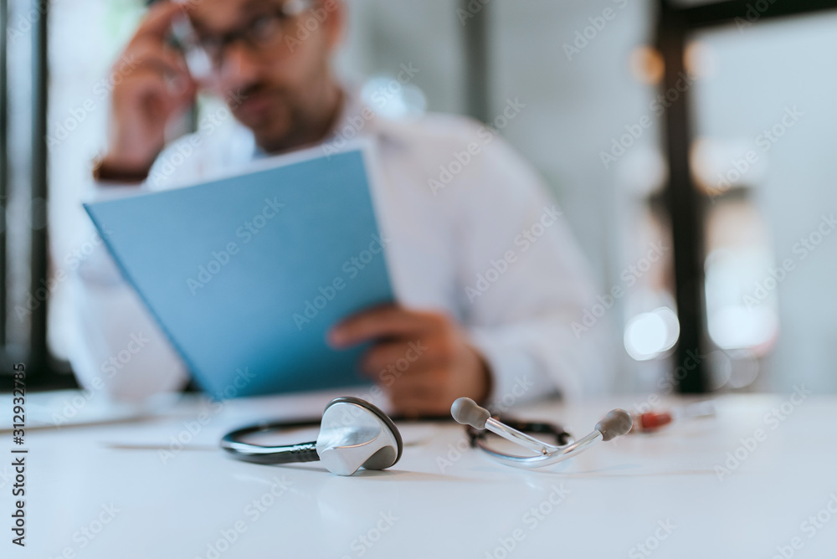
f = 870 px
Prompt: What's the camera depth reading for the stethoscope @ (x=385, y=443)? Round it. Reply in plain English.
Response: Estimated at 44 centimetres.

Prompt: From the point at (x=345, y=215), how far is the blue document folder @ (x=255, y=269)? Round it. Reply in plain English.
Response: Approximately 8 centimetres.

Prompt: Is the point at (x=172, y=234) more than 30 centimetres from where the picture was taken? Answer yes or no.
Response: yes

